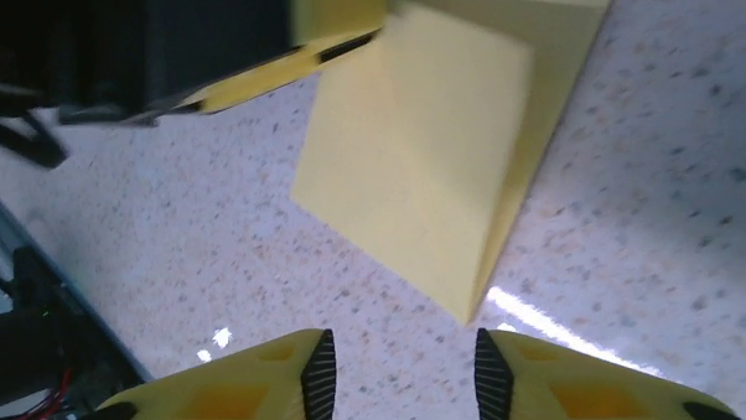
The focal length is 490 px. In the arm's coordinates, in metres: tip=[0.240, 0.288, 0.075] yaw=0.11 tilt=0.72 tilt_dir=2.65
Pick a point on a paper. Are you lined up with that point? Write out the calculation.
Paper: at (430, 129)
Where the gripper would land if it went straight down: (535, 273)
Error right in the image ≈ -0.037 m
Error up in the image ≈ 0.044 m
Image right, in the arm's axes = (cos(yaw), sin(yaw)) = (cos(0.11), sin(0.11)) = (0.994, 0.110)
Image up, in the arm's axes = (-sin(yaw), cos(yaw)) = (-0.110, 0.994)
Move = error right × image right + error up × image up = -0.037 × (0.994, 0.110) + 0.044 × (-0.110, 0.994) = (-0.042, 0.040) m
New position = tip + move = (0.240, 0.288) + (-0.042, 0.040) = (0.198, 0.328) m
Length of the move = √((-0.042)² + 0.040²) = 0.058 m
Lined up (within 0.02 m)? 0.058 ≥ 0.02, so no
